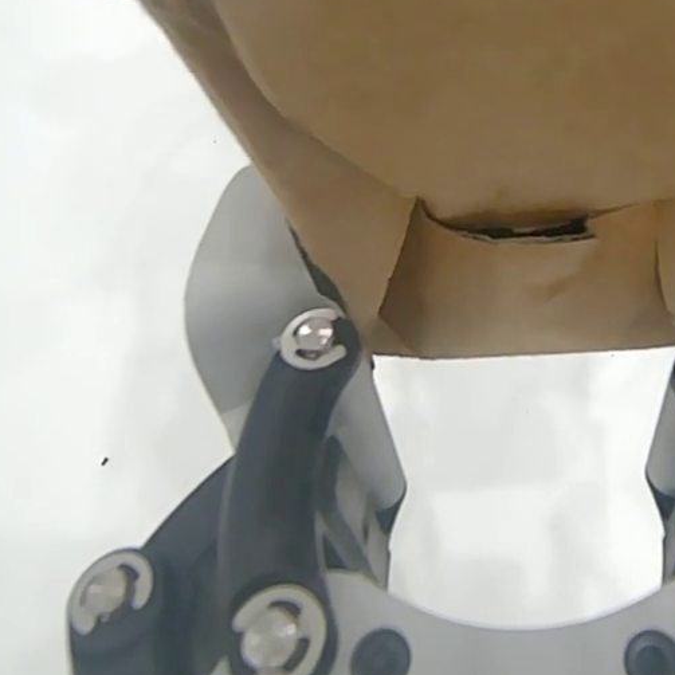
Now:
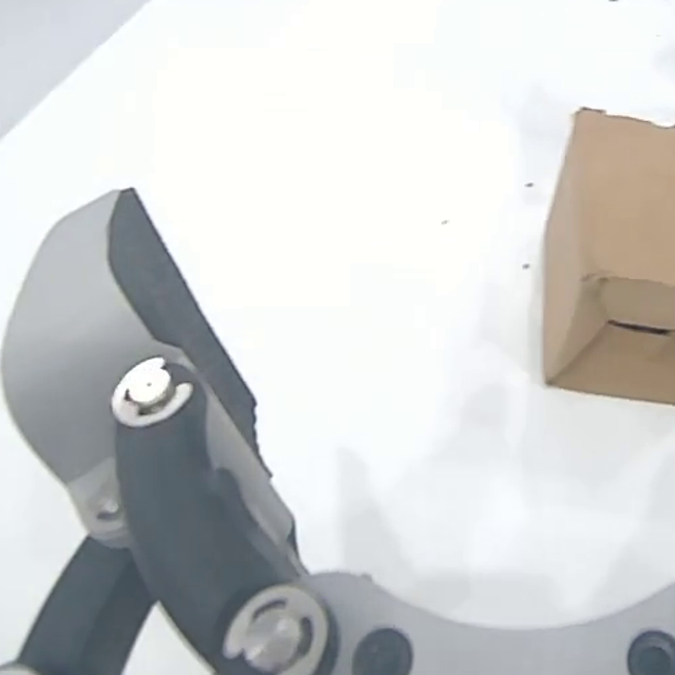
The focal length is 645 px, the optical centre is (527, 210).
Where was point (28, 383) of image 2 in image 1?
moved
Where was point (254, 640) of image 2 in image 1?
on the gripper
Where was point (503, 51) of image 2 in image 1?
[164, 183]
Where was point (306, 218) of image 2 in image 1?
out of view
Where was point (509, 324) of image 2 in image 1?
hidden
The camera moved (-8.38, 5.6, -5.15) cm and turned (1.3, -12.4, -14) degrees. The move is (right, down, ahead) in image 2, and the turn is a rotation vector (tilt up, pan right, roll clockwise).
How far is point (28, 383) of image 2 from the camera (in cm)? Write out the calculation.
Same point in image 1: it moved, so can't triangulate
Estimated depth ≈ 7.5 cm
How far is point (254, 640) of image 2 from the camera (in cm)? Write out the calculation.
Same point in image 1: it moves with the camera, so can't triangulate
Estimated depth ≈ 5.6 cm
